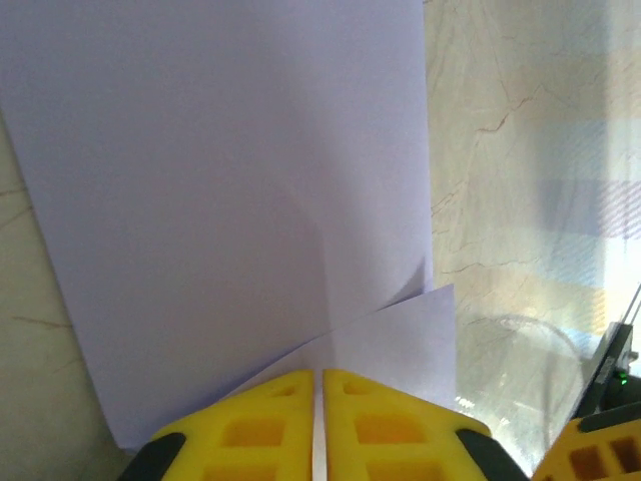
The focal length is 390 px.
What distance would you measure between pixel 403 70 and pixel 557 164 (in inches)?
5.75

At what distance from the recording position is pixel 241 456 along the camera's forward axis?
5.8 cm

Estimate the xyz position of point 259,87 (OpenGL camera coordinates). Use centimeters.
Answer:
(-1.1, 3.0, -7.7)

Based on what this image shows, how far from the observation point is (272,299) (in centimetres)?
8.6

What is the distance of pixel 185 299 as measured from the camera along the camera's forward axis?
7.2cm

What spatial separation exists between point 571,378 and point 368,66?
30.0cm

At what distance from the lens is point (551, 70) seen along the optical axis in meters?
0.18

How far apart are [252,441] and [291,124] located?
0.207 feet

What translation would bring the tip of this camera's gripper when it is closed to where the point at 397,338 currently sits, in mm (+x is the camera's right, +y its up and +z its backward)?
(24, 6, -27)

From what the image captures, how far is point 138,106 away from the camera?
0.204 ft

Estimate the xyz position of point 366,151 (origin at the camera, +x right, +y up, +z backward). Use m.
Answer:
(0.013, 0.023, -0.101)

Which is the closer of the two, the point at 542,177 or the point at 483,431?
the point at 483,431

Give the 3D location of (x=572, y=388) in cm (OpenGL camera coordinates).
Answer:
(19.6, -11.1, -29.6)

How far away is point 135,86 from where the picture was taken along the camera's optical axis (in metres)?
0.06

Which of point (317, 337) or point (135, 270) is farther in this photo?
point (317, 337)

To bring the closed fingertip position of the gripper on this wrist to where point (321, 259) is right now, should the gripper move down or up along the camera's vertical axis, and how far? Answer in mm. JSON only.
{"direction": "up", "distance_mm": 31}

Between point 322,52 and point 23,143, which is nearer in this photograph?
point 23,143

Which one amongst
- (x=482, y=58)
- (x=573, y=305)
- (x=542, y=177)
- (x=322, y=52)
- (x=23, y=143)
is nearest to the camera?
(x=23, y=143)

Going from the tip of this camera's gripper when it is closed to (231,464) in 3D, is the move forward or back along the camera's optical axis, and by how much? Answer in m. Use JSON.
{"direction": "back", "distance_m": 0.035}

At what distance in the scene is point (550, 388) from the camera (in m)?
0.25

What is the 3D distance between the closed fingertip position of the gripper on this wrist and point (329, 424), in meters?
0.03

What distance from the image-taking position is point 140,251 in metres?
0.07

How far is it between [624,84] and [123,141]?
1.197ft

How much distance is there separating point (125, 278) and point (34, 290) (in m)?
0.01

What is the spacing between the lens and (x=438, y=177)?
0.13m

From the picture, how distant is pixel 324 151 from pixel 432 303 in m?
0.07

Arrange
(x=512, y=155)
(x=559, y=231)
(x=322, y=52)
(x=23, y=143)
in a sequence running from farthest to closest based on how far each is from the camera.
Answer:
(x=559, y=231)
(x=512, y=155)
(x=322, y=52)
(x=23, y=143)
